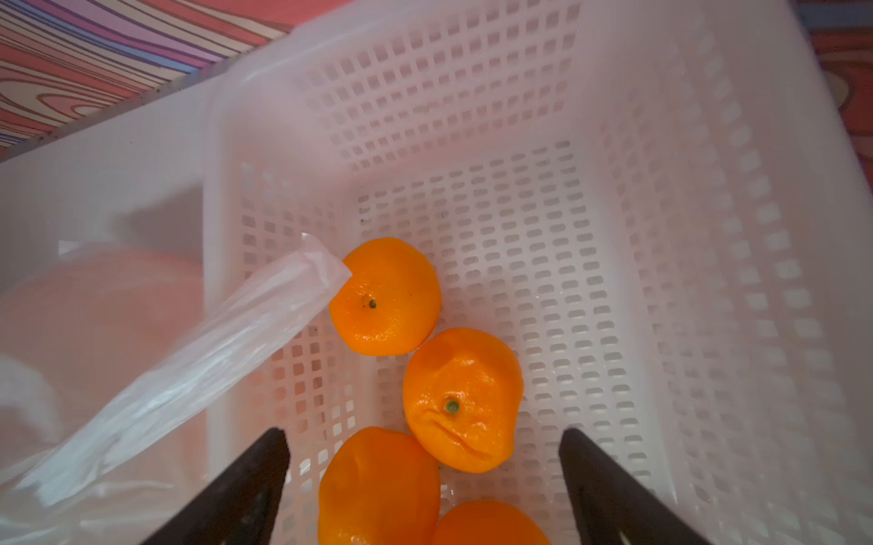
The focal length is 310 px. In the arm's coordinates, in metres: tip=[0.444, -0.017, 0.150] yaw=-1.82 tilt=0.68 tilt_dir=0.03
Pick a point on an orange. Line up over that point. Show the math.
Orange: pixel (462, 381)
Going straight down, the gripper lands at: (453, 397)
Gap right in the picture ≈ 0.005 m
Gap up in the picture ≈ 0.009 m
Picture right, in the arm's axes = (cos(yaw), sin(yaw)) = (cos(-1.82), sin(-1.82)) = (-0.247, -0.969)
Picture up, in the arm's axes = (-sin(yaw), cos(yaw)) = (0.969, -0.247)
Move = gap right * picture right + gap up * picture up = 0.005 * (-0.247, -0.969) + 0.009 * (0.969, -0.247) = (0.007, -0.007) m
Goal = tip + move = (0.444, -0.017) + (0.007, -0.007) = (0.451, -0.024) m
Distance to move = sqrt(0.007^2 + (-0.007)^2) = 0.010 m
Lined up to begin with (within 0.02 m)? 0.010 < 0.02, so yes
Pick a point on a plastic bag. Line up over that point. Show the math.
Plastic bag: pixel (292, 288)
Going straight down, the gripper lands at: (453, 397)
Gap right in the picture ≈ -0.051 m
Gap up in the picture ≈ 0.047 m
Picture right, in the arm's axes = (cos(yaw), sin(yaw)) = (cos(-1.82), sin(-1.82)) = (-0.247, -0.969)
Picture up, in the arm's axes = (-sin(yaw), cos(yaw)) = (0.969, -0.247)
Move = gap right * picture right + gap up * picture up = -0.051 * (-0.247, -0.969) + 0.047 * (0.969, -0.247) = (0.058, 0.038) m
Goal = tip + move = (0.444, -0.017) + (0.058, 0.038) = (0.502, 0.021) m
Distance to move = sqrt(0.058^2 + 0.038^2) = 0.069 m
Lined up to begin with (within 0.02 m)? 0.069 >= 0.02, so no
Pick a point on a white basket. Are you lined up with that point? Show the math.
White basket: pixel (604, 154)
Going straight down, the gripper lands at: (453, 397)
Gap right in the picture ≈ 0.101 m
Gap up in the picture ≈ 0.146 m
Picture right, in the arm's axes = (cos(yaw), sin(yaw)) = (cos(-1.82), sin(-1.82)) = (-0.247, -0.969)
Picture up, in the arm's axes = (-sin(yaw), cos(yaw)) = (0.969, -0.247)
Move = gap right * picture right + gap up * picture up = 0.101 * (-0.247, -0.969) + 0.146 * (0.969, -0.247) = (0.117, -0.134) m
Goal = tip + move = (0.444, -0.017) + (0.117, -0.134) = (0.561, -0.151) m
Distance to move = sqrt(0.117^2 + (-0.134)^2) = 0.178 m
Lined up (within 0.02 m)? 0.178 >= 0.02, so no
